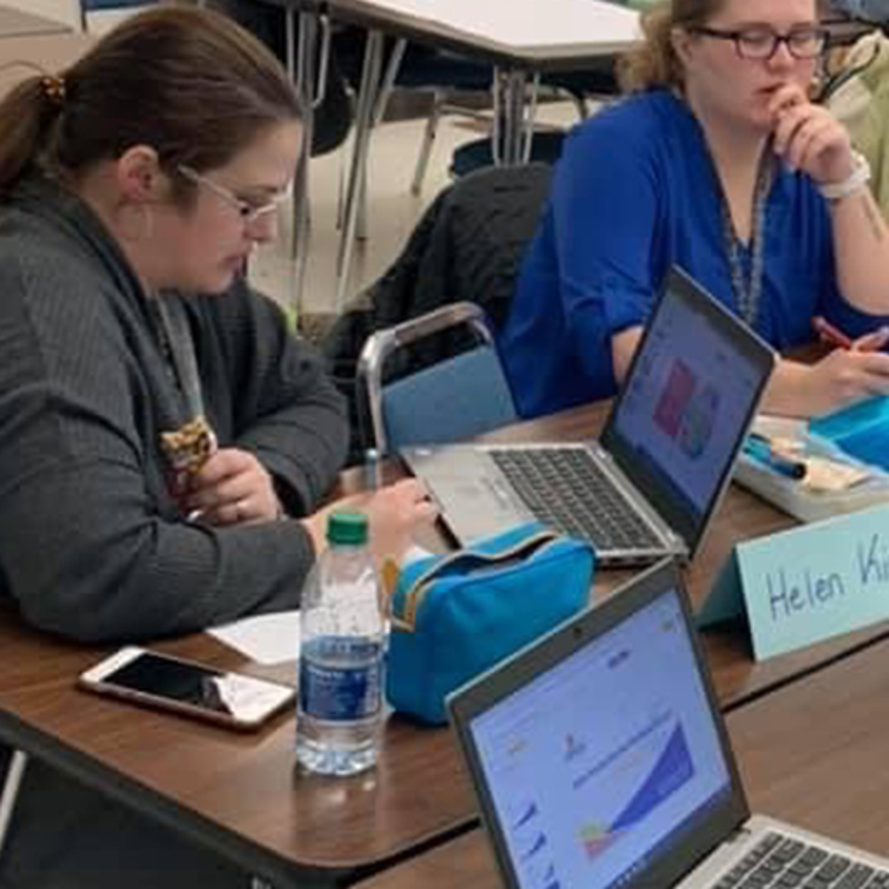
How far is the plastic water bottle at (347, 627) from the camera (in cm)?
145.1
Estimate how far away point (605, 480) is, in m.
1.923
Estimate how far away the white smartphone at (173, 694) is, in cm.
153.1
